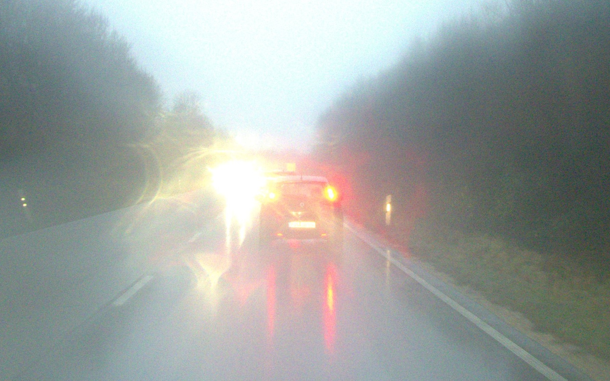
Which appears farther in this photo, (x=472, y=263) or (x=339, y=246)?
(x=339, y=246)

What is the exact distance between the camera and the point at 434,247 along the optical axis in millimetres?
23344

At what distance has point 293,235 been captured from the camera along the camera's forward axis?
22.4 metres

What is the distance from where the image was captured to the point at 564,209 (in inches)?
1072

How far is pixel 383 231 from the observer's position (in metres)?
31.3

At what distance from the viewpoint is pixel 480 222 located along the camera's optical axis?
37995 mm

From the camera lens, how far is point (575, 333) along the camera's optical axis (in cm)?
1129

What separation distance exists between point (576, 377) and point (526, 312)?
426cm

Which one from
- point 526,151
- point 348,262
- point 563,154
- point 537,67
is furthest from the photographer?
point 537,67

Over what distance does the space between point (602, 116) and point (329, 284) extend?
727 centimetres

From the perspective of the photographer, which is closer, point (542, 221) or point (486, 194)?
point (542, 221)

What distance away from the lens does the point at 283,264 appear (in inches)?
884

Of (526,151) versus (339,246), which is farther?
(526,151)

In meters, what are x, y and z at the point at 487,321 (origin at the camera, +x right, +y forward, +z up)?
(1.91, 12.44, -1.36)

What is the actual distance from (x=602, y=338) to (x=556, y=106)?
19.9 m

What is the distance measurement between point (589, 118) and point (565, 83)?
4.19ft

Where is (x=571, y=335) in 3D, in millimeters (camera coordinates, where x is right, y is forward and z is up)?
(2464, 11003, -1336)

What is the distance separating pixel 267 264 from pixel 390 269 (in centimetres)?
943

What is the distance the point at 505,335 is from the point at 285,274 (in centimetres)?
1109

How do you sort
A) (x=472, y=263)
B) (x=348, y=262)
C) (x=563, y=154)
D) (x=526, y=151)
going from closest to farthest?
(x=472, y=263) → (x=348, y=262) → (x=563, y=154) → (x=526, y=151)

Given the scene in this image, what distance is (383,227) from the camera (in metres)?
31.4

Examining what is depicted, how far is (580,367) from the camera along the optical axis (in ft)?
31.6

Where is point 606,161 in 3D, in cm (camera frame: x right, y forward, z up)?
(655, 2591, 63)
